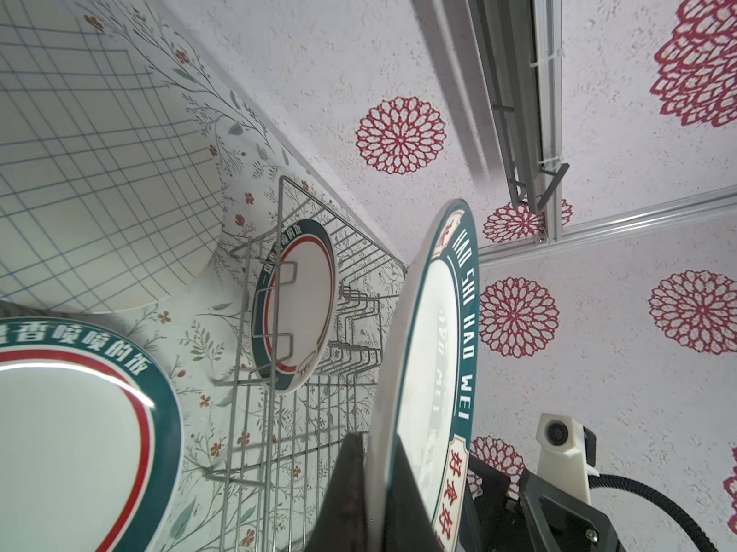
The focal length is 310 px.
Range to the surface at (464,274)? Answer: I'd say 19.5 cm.
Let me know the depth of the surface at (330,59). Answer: Close to 46.4 cm.
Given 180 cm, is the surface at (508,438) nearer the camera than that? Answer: Yep.
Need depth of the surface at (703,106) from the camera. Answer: It's about 50.4 cm away.
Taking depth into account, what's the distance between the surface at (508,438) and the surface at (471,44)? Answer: About 76.1 cm apart.
